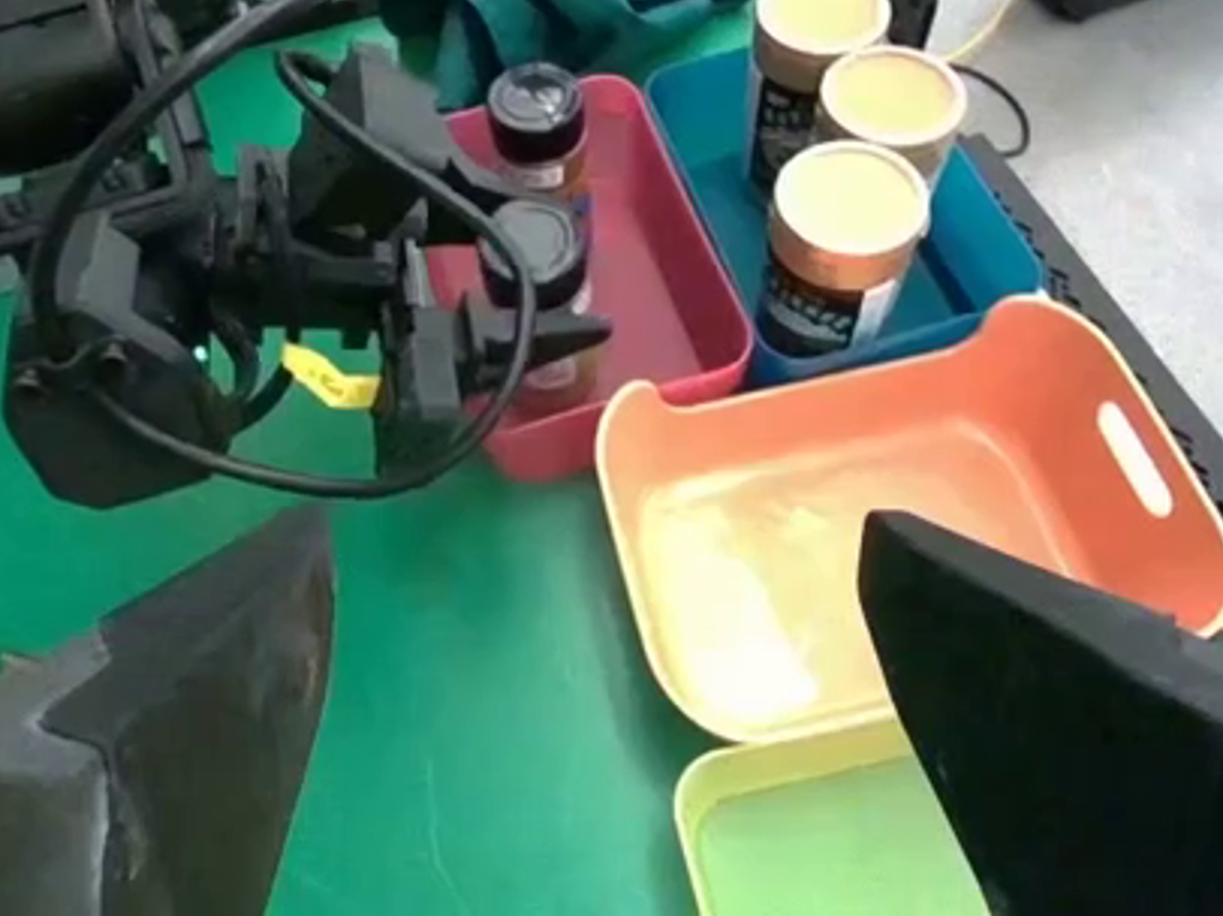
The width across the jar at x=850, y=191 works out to 2.1 inches.
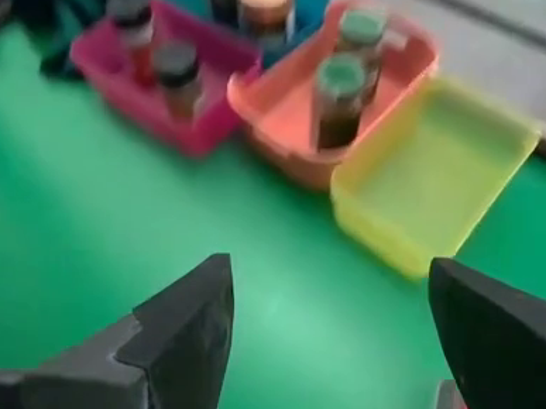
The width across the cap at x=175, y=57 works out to 1.7 inches.
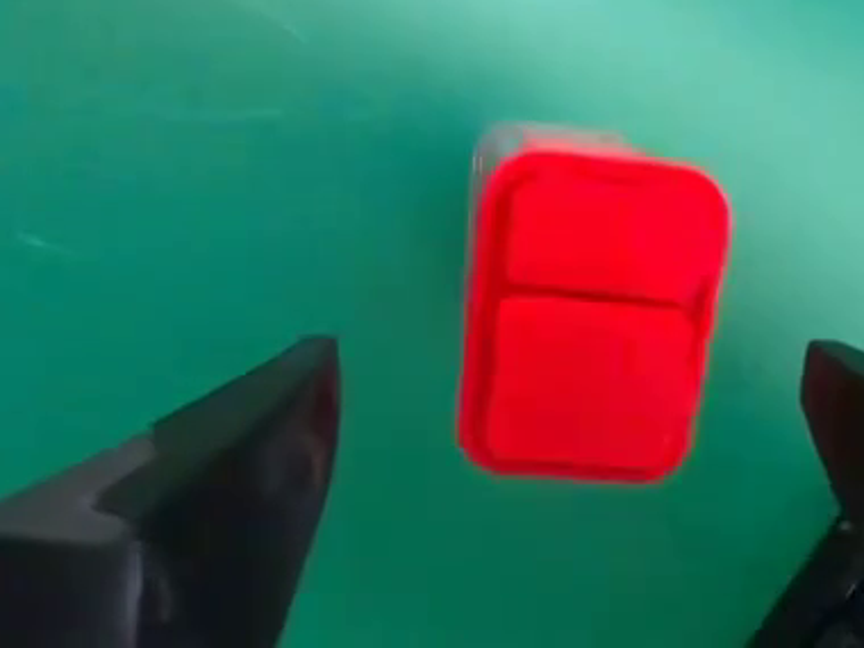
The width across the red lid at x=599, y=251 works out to 1.8 inches.
